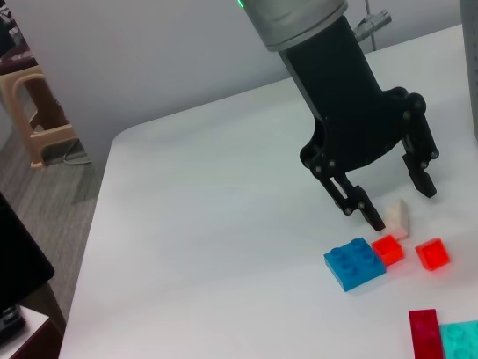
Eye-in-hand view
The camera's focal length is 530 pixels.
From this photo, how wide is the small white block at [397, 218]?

1.7 centimetres.

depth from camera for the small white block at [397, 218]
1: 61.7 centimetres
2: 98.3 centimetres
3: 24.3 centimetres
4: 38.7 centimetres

4

